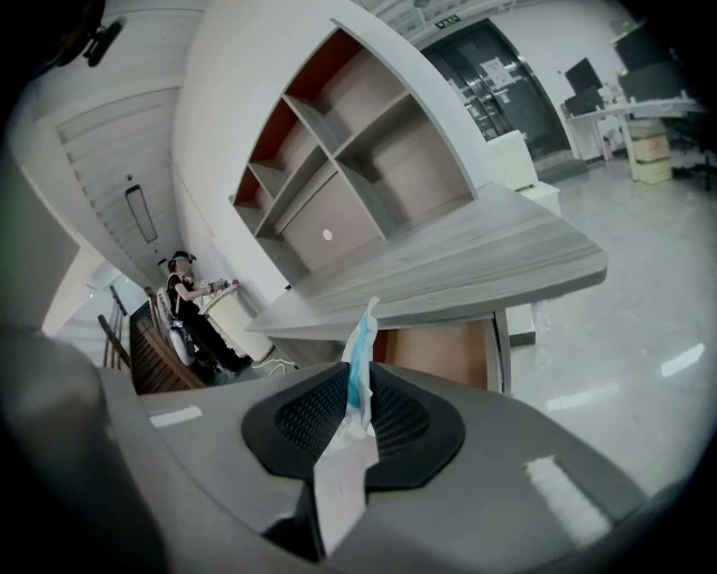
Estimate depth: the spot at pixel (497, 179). Around 34.3 cm.
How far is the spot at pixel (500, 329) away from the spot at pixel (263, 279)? Around 151.4 cm.
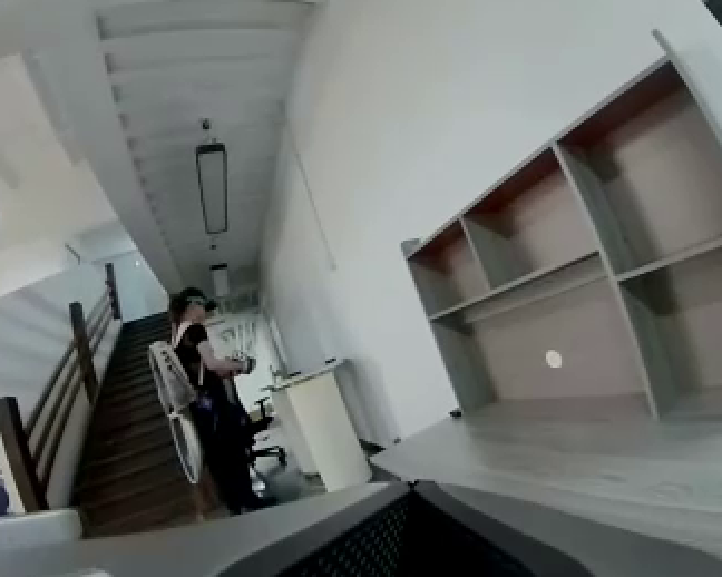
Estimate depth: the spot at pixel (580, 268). Around 64.3 cm.
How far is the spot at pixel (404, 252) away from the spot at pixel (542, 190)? Around 48.7 cm.
